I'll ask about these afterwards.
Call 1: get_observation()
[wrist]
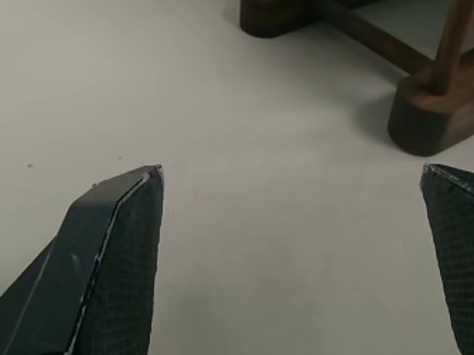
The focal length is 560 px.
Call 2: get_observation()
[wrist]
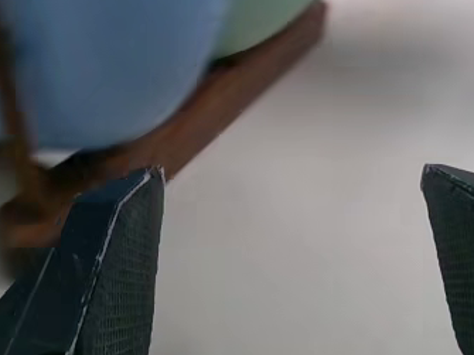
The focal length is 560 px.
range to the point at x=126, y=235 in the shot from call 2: 3.1 inches.
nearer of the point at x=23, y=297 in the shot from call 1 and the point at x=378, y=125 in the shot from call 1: The point at x=23, y=297 in the shot from call 1.
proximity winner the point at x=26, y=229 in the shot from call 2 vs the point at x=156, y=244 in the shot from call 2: The point at x=156, y=244 in the shot from call 2.
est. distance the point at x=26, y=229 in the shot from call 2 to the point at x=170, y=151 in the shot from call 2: 2.3 inches.
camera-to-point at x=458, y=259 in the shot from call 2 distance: 3.5 inches.
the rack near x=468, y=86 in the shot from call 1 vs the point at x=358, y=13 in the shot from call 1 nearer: The rack near x=468, y=86 in the shot from call 1.
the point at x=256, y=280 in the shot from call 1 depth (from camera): 6.0 inches.
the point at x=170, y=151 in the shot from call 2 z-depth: 8.0 inches.
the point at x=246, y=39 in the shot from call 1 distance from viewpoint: 10.0 inches.
